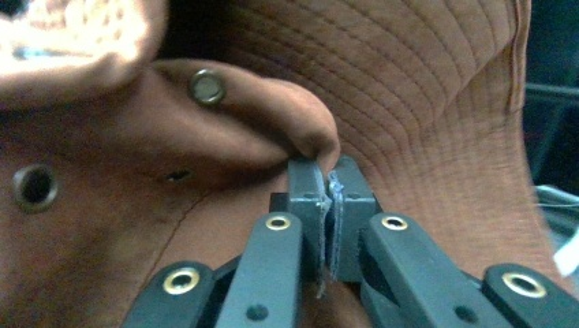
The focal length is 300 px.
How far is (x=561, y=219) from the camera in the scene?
1471 mm

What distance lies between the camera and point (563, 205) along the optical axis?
4.997 ft

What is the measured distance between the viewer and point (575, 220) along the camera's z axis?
1439 mm

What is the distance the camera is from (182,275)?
0.062 m
